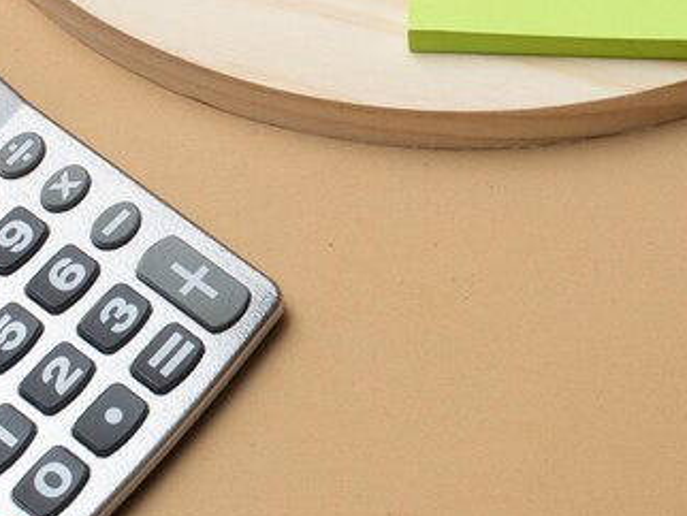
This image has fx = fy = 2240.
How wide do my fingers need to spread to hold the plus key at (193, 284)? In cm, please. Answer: 1.4 cm
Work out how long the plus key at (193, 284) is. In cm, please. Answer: 2.6 cm
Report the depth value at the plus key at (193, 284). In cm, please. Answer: 50.5 cm
